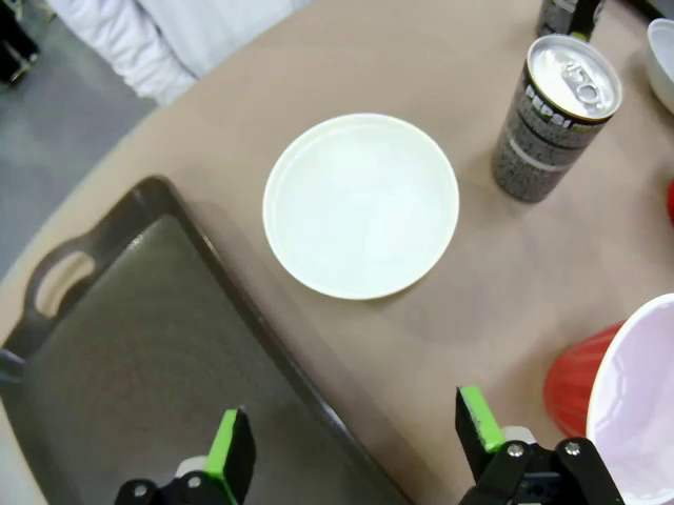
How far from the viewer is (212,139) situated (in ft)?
0.913

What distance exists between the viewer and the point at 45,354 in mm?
246

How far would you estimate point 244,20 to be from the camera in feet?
1.255

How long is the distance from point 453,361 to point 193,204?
0.211 meters

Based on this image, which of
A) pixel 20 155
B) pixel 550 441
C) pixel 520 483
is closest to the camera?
pixel 520 483

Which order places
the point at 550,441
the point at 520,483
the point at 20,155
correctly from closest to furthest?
1. the point at 520,483
2. the point at 550,441
3. the point at 20,155

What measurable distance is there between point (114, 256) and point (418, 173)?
23.2 cm

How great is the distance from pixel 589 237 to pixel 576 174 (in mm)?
53

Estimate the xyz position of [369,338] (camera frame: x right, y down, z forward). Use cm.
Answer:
(2.6, 4.9, 23.8)

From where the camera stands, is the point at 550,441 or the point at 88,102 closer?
the point at 550,441

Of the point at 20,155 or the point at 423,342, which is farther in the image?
the point at 20,155

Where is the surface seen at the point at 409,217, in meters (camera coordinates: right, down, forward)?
(0.053, -0.029, 0.246)

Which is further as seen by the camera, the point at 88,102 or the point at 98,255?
the point at 88,102

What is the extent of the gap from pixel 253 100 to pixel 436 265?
0.191 metres

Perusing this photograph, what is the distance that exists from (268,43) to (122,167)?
0.545ft

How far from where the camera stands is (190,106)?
0.949ft

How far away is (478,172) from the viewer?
260 mm

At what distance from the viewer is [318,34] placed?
0.299m

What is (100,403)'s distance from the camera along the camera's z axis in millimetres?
235

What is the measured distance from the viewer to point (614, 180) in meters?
0.254

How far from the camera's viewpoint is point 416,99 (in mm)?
277

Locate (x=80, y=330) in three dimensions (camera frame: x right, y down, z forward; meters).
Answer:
(-0.192, 0.054, 0.249)

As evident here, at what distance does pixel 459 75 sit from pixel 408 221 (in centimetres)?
14.6
